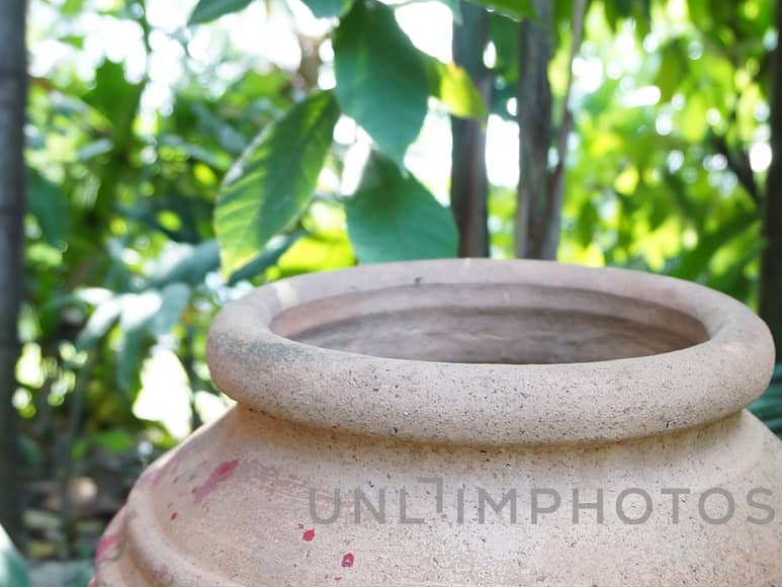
Query: ok so point [445, 314] and the jar rim at pixel [493, 387], which one is further away from the camera in this shot
Result: The more distant is point [445, 314].
Query: Estimate, in the real 3D scene, the distance from the jar rim at pixel [493, 387] to point [464, 579].
Result: Straight line: 0.089 m.
Query: How far into the scene is point [318, 399], counting from the camera?
Result: 0.852 m.
Query: What is the depth value of point [560, 460]?
Result: Looks like 0.851 m.
Query: From where this photo was taken, how far away is point [464, 579]?
Result: Somewhere near 0.827 m.
Query: In three-dimensional space, how far apart are point [318, 399] and point [560, 460]?
Result: ~0.118 m
